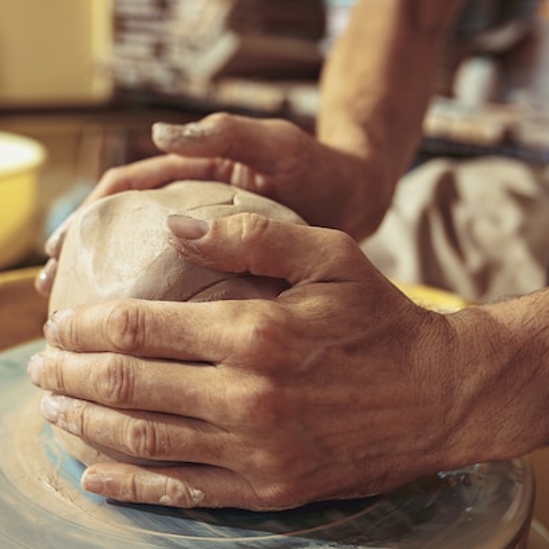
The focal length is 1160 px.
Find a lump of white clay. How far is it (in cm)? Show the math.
Pixel: (149, 259)
Endpoints: (60, 433), (240, 189)
Size in the image = √((240 - 60)² + (433 - 189)²) = 303 px
Actual size ≈ 14.0 cm
Depth = focal length · actual size / size in the image = 1160 · 14.0 / 303 = 53.6 cm
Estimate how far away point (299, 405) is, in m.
0.481
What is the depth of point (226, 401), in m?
0.475
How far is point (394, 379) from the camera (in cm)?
49.2
